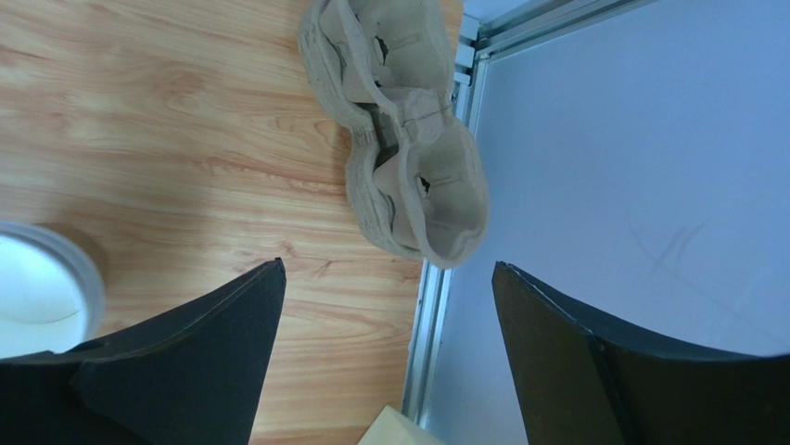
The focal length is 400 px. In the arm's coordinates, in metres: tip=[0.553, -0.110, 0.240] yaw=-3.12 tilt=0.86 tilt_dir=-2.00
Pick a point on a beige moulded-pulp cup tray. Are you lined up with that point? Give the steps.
Beige moulded-pulp cup tray: pixel (396, 113)
Spot straight below the gripper: (275, 211)
Offset right in the image ≈ 0.067 m
Offset up in the image ≈ 0.075 m
Image right, in the arm's axes = (cos(yaw), sin(yaw)) = (cos(-3.12), sin(-3.12)) = (-1.000, -0.022)
Image up, in the arm's axes = (-sin(yaw), cos(yaw)) = (0.022, -1.000)
Move = offset right × image right + offset up × image up = 0.067 × (-1.000, -0.022) + 0.075 × (0.022, -1.000) = (-0.065, -0.076) m
Goal = tip + move = (0.553, -0.110) + (-0.065, -0.076) = (0.488, -0.186) m
Distance to move = √((-0.065)² + (-0.076)²) = 0.100 m
Lined up (within 0.02 m)? 0.100 ≥ 0.02, so no
